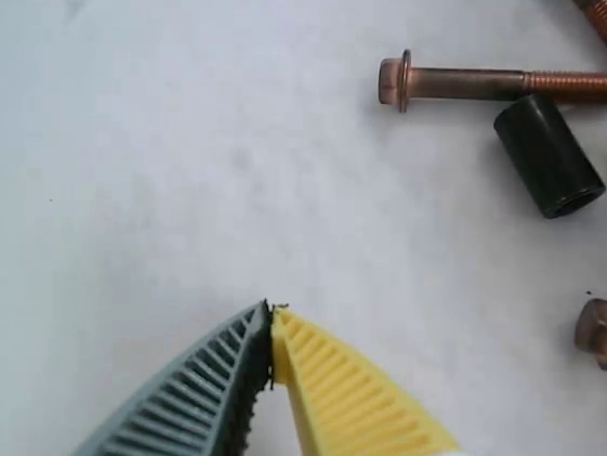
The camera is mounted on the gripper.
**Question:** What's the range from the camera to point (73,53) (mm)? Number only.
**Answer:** 225

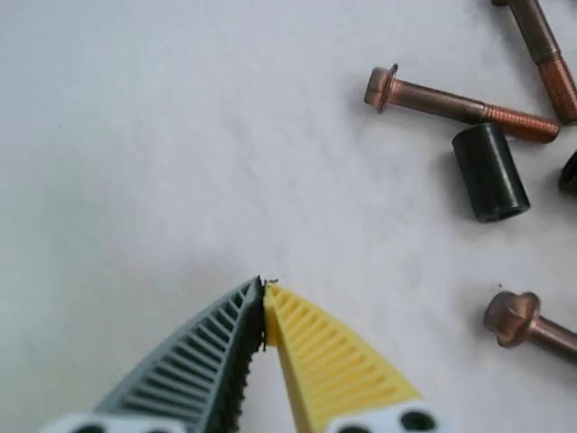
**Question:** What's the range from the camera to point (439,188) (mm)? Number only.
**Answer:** 152

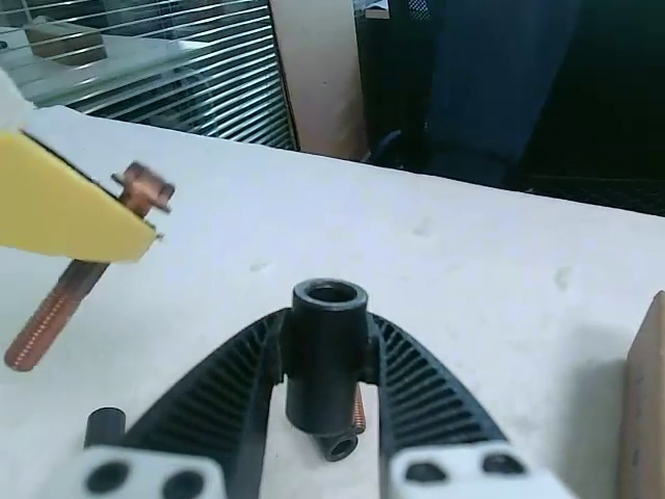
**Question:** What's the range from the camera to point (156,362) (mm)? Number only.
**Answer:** 276

